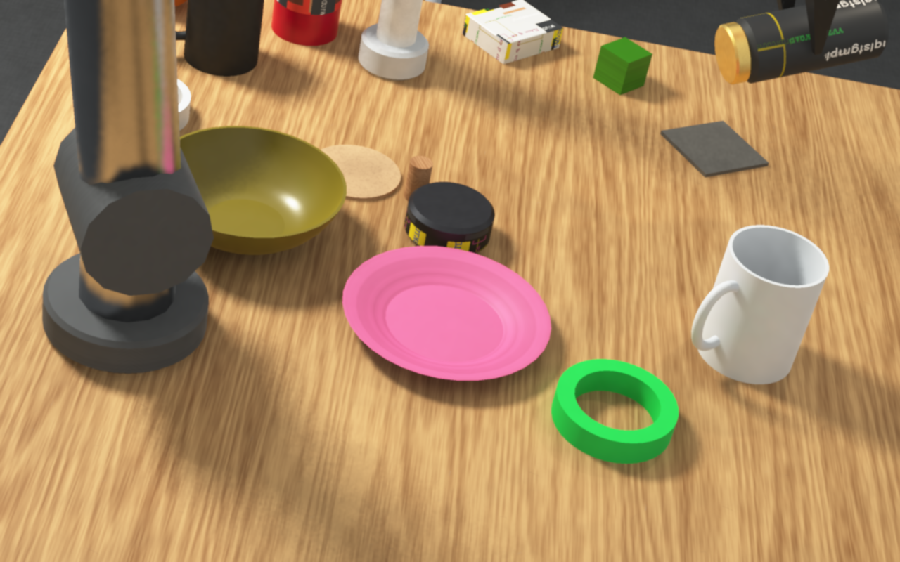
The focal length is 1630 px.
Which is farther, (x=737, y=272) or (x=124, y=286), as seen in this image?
(x=737, y=272)

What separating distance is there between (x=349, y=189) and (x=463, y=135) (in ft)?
0.59

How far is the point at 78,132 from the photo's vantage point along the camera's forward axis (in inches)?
49.69

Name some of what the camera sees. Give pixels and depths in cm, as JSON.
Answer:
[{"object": "can", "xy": [449, 217], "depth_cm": 155.5}, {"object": "cylinder", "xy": [418, 174], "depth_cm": 160.4}]

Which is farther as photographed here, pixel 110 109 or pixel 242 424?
pixel 242 424

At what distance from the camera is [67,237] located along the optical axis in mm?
1489

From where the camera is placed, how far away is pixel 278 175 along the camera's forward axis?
5.214ft

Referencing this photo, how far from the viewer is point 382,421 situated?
1.36 metres

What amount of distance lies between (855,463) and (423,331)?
39.7cm

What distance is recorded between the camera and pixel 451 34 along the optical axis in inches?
75.25

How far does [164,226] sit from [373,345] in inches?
8.94

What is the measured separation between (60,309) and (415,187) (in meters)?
0.41

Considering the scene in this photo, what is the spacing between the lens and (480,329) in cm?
147.7

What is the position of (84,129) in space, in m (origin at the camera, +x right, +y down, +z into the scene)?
(-0.281, -0.116, 1.250)

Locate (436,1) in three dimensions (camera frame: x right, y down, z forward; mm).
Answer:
(-23, -500, 2904)

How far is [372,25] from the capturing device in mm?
1825

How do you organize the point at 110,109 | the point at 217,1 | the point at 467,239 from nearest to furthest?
the point at 110,109 → the point at 467,239 → the point at 217,1

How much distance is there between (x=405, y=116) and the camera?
175.2cm
